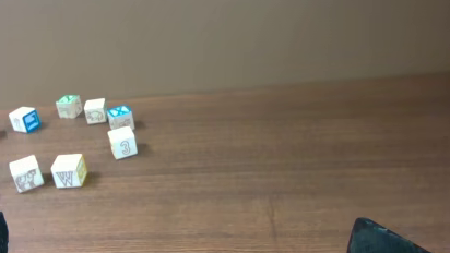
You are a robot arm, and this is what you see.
In the pointing direction, the distance still to close between the jaws and the dog-picture cube @ column 121, row 136 is 33.1 cm.
Laterally, the dog-picture cube @ column 121, row 136 lies away from the gripper tips by 7.6 cm to the left.
